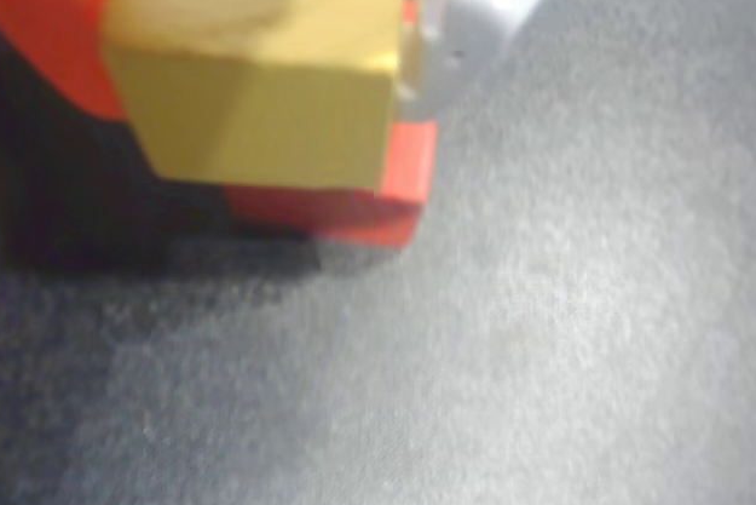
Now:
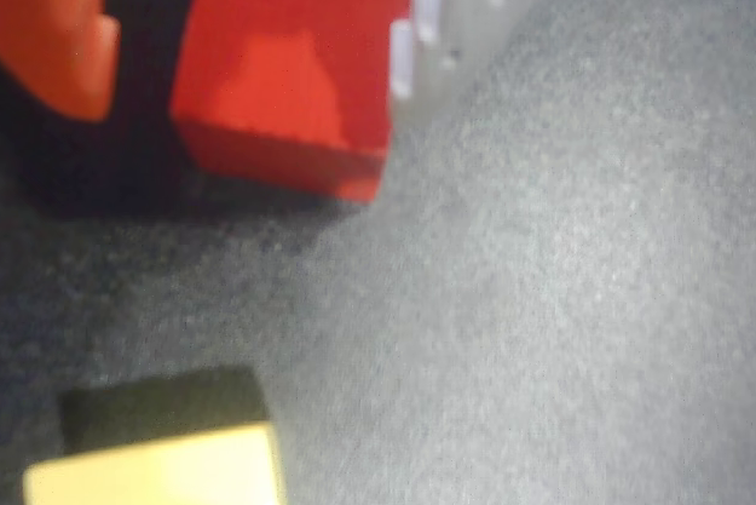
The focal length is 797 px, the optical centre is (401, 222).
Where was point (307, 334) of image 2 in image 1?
[344, 379]
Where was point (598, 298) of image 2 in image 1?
[627, 335]
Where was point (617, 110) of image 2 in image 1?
[636, 153]
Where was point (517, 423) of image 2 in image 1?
[553, 461]
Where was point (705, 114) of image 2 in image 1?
[722, 153]
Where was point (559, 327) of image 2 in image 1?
[590, 365]
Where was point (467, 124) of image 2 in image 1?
[493, 169]
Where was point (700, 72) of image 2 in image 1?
[715, 113]
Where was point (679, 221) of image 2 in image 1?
[701, 258]
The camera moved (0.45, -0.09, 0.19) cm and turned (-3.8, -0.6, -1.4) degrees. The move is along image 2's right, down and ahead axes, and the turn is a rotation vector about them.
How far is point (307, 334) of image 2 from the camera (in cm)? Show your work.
Match in image 1: (344, 379)
Lens distortion: small
Corrected for the turn = (344, 379) rotated by (3.8, 0.6, 1.4) degrees = (350, 323)
Parallax in x = 350 - 307 = 43 px
Pixels from centre = 350 - 401 = -51 px
Depth = (focal length · move right - pixels from centre · move ahead) / parallax = (797 · 0.45 - (-51) · 0.19) / 43 = (358.65 - (-9.69)) / 43 = 368.34 / 43 = 8.6 cm
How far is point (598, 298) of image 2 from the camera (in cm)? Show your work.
Match in image 1: (627, 335)
Lens distortion: small
Corrected for the turn = (627, 335) rotated by (3.8, 0.6, 1.4) degrees = (632, 287)
Parallax in x = 632 - 598 = 34 px
Pixels from centre = 632 - 401 = 231 px
Depth = (focal length · move right - pixels from centre · move ahead) / parallax = (797 · 0.45 - 231 · 0.19) / 34 = (358.65 - 43.89) / 34 = 314.76 / 34 = 9.3 cm
